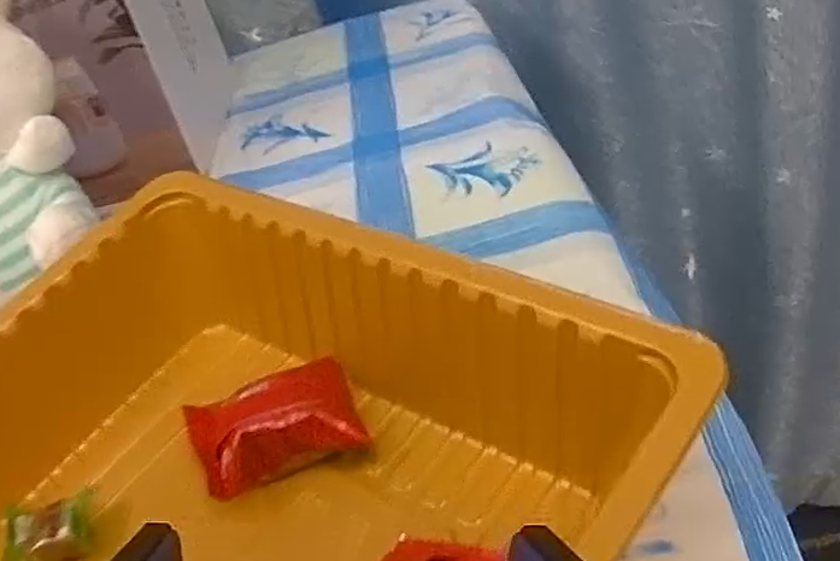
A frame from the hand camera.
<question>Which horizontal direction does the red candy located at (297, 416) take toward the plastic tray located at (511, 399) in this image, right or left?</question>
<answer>right</answer>
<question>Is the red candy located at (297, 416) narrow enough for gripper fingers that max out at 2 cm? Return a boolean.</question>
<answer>False</answer>
